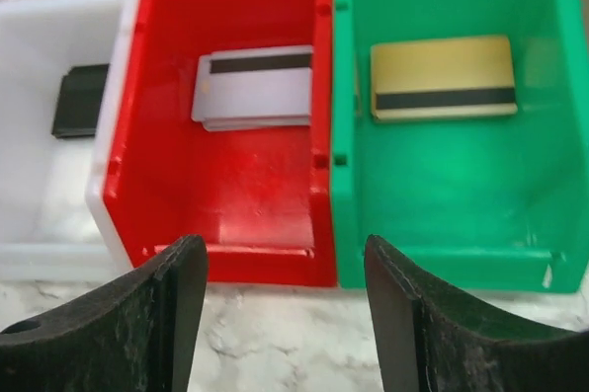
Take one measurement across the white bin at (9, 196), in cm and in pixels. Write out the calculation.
Real span ≈ 18.3 cm
Opposite edges: (26, 279), (35, 0)
Apparent span = √((35 - 26)² + (279 - 0)²) = 279 px
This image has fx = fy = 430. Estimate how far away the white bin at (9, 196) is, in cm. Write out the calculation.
Depth = focal length × real span / apparent span = 430 × 18.3 / 279 = 28.2 cm
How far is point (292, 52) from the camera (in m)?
0.301
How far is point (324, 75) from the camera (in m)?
0.220
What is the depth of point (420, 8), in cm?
26.4
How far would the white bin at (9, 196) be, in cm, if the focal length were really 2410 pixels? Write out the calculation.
Depth = focal length × real span / apparent span = 2410 × 18.3 / 279 = 158.1 cm
